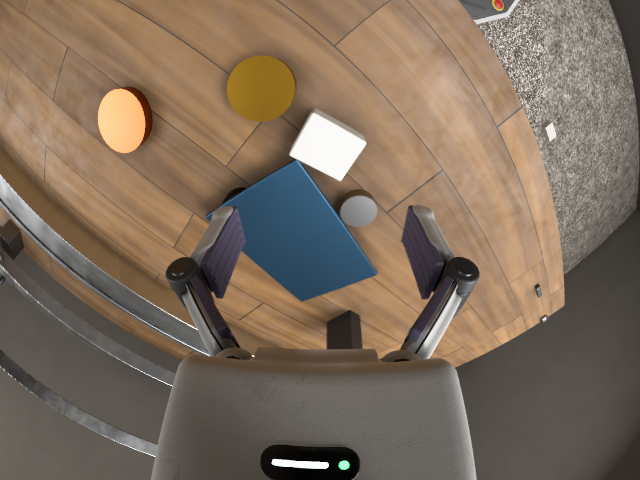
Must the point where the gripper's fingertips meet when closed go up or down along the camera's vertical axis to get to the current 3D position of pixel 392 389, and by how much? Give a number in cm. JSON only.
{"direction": "down", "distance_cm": 4.0}

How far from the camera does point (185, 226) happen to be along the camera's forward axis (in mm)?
338

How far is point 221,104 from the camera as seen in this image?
0.764ft

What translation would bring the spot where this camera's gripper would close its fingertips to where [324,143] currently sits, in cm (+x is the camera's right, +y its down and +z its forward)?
(0.3, -8.5, 9.7)

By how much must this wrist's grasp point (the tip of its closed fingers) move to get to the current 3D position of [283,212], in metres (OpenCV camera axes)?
(-0.044, -0.024, 0.158)

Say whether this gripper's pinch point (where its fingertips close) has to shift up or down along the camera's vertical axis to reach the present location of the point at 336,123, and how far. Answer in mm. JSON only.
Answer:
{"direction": "up", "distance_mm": 103}

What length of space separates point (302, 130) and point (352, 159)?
0.186 feet

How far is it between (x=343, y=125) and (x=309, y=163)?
0.170 ft

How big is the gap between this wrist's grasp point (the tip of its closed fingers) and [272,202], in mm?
161

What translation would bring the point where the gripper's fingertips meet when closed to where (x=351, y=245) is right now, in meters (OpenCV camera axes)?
(0.040, 0.015, 0.199)

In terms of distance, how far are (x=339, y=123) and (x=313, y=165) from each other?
0.050 meters

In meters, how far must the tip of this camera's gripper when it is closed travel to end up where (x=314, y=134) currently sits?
0.130

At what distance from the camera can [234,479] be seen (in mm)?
32

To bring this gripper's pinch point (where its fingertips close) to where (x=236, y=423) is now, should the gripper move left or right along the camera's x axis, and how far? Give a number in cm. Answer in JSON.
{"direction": "left", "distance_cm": 1.9}

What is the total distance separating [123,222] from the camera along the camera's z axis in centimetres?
33.4

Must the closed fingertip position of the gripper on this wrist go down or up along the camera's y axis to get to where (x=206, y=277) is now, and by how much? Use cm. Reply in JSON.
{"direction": "down", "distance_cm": 2.4}

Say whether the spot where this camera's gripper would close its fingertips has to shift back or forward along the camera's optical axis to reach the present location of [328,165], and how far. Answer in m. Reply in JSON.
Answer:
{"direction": "forward", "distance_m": 0.112}

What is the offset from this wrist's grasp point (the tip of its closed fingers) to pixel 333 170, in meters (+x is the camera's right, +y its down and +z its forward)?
(0.012, -0.062, 0.115)

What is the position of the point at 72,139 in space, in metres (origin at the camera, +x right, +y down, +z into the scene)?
(-0.373, -0.152, 0.235)

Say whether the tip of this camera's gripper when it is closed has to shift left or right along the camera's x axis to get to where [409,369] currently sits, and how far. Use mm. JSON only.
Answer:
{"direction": "right", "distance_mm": 19}
